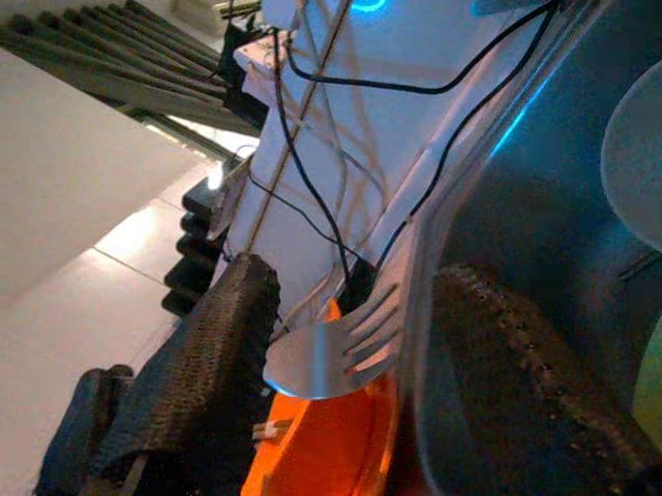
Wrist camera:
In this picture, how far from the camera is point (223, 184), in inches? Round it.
Roughly 23 inches.
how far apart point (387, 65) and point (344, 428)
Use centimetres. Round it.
Roughly 40 centimetres.
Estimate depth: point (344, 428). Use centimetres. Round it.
Roughly 23 centimetres.
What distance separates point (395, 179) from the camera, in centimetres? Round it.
Roughly 56 centimetres.
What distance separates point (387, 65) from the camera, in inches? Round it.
Roughly 19 inches.
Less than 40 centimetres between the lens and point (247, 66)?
Nope.
